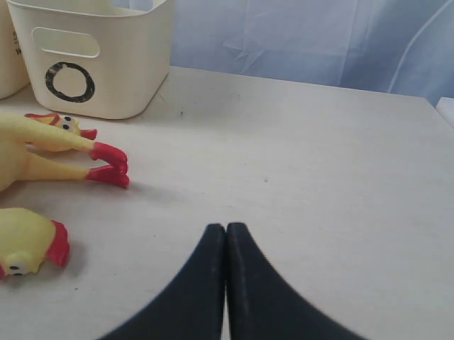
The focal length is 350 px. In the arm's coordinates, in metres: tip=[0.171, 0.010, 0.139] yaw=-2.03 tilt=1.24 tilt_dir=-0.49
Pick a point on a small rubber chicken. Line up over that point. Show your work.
Small rubber chicken: pixel (32, 239)
Spot straight below the gripper: below the picture
Error right in the picture ≈ -0.135 m
Error up in the picture ≈ 0.099 m
Picture right, in the arm's axes = (cos(yaw), sin(yaw)) = (cos(-2.03), sin(-2.03)) = (-0.443, -0.896)
Picture up, in the arm's axes = (-sin(yaw), cos(yaw)) = (0.896, -0.443)
Move = error right × picture right + error up × picture up = -0.135 × (-0.443, -0.896) + 0.099 × (0.896, -0.443) = (0.149, 0.077) m
Goal = tip + move = (0.171, 0.010) + (0.149, 0.077) = (0.320, 0.087) m
Distance to move = √(0.149² + 0.077²) = 0.168 m
Lined up to begin with (within 0.02 m)? 0.168 ≥ 0.02, so no
